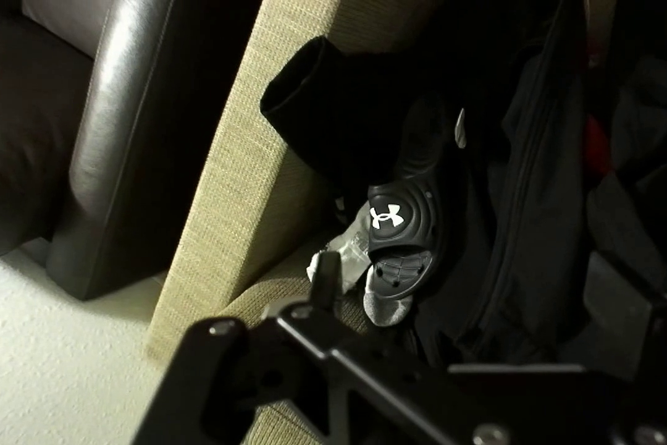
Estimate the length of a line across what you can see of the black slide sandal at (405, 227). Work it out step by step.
True size ≈ 27.3 cm
Edges: (398, 298), (419, 98)
Size in pixels = √((419 − 398)² + (298 − 98)²) = 201 px
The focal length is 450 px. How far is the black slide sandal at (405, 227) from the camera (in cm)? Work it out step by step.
Depth = focal length × true size ÷ size in pixels = 450 × 27.3 ÷ 201 = 61.1 cm
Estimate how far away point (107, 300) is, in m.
0.816
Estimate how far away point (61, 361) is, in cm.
71.3
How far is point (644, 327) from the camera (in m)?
0.128
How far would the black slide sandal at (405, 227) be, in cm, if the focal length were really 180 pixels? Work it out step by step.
Depth = focal length × true size ÷ size in pixels = 180 × 27.3 ÷ 201 = 24.4 cm
